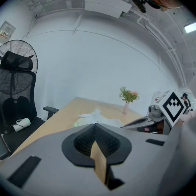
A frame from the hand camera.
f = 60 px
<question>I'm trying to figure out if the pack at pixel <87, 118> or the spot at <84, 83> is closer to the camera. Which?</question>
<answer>the pack at pixel <87, 118></answer>
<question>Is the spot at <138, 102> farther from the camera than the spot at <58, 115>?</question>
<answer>yep</answer>
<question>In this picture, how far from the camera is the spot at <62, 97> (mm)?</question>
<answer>911 mm</answer>
